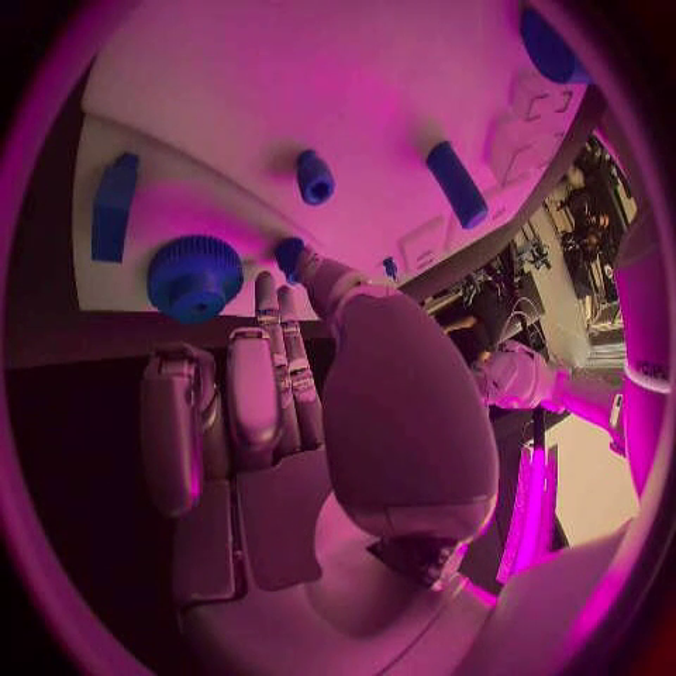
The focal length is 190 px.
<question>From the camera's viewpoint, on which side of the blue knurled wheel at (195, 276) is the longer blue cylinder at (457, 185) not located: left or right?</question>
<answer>Left</answer>
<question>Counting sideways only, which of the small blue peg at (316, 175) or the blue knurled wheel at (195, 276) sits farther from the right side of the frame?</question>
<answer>The blue knurled wheel</answer>
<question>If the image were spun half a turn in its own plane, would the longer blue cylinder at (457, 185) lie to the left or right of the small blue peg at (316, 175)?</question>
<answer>Left</answer>
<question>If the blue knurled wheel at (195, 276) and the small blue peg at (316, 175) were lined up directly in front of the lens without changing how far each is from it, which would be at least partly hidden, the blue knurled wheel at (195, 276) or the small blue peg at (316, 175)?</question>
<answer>The blue knurled wheel</answer>
